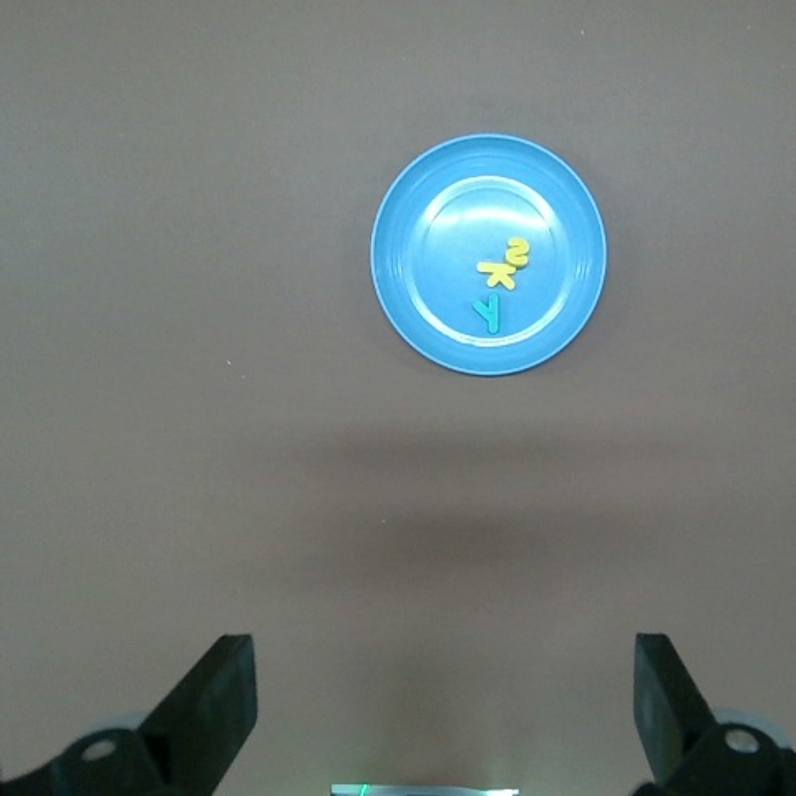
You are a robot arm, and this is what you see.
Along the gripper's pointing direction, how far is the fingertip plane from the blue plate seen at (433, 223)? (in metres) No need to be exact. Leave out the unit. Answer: 0.40
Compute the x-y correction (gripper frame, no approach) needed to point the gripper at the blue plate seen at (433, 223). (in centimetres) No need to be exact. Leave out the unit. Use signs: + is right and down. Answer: (-4, -18)
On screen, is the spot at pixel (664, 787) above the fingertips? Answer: no
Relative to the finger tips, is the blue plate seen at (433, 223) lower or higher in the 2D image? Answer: higher
